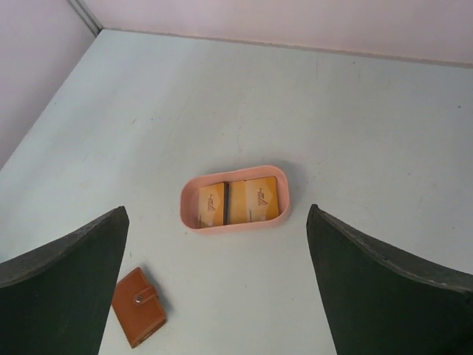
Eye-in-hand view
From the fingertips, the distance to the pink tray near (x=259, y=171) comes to 42.1cm.
